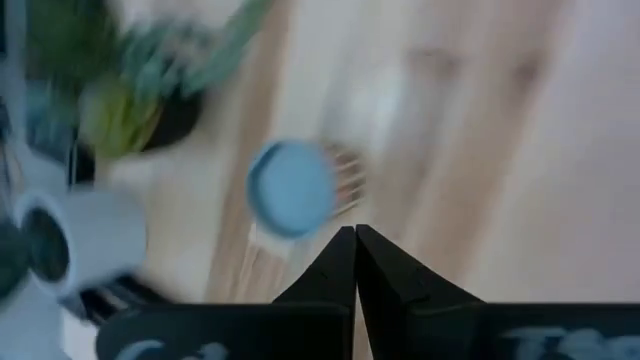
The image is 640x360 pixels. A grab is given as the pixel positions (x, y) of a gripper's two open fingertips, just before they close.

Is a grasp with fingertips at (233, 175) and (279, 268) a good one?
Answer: No

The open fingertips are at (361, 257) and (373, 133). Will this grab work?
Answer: No

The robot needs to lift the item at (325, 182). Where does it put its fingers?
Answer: [[292, 128], [326, 242]]

